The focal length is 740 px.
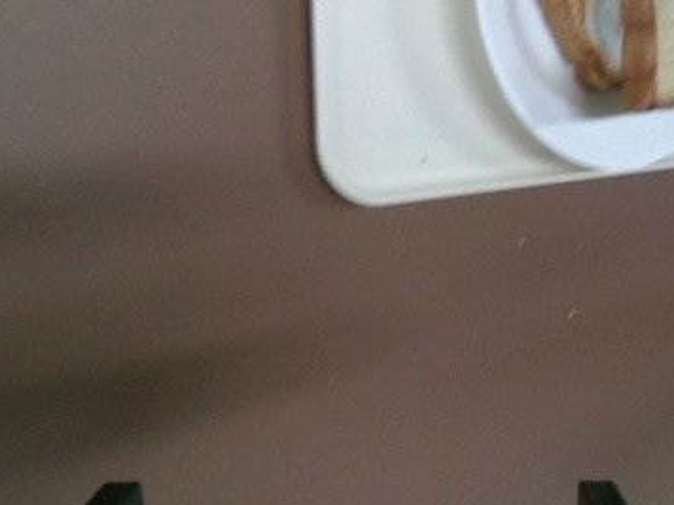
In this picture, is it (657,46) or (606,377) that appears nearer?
(657,46)

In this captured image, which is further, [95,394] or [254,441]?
[254,441]

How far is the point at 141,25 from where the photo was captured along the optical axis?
317 mm

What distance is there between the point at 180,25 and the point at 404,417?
24.5 cm

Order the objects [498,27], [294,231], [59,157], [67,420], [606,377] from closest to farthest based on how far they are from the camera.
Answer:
[59,157], [67,420], [294,231], [498,27], [606,377]

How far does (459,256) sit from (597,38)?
0.477 ft

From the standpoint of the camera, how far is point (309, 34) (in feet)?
1.151

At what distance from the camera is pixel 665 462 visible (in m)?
0.552

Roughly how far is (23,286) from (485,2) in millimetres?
266

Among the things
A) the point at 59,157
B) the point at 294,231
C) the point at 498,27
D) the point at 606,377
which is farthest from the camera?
the point at 606,377

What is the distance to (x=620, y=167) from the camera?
0.450m

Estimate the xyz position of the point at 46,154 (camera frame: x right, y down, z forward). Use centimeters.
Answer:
(-11.9, -4.1, 31.4)

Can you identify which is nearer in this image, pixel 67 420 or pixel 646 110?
pixel 67 420

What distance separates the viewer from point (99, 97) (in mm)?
317

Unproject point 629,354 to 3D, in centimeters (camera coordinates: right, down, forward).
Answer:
(20.8, 7.3, 50.6)

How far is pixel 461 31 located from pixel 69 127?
20.3cm

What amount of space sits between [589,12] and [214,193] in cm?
22.5

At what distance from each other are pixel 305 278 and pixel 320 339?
0.115 ft

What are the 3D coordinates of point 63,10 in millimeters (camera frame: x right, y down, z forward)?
(-110, -98, 303)

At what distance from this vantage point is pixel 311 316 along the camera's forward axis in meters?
0.386

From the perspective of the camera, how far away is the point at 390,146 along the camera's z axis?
382 mm

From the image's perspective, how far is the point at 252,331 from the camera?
0.373 metres

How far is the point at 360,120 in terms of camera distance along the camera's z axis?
37.1 cm
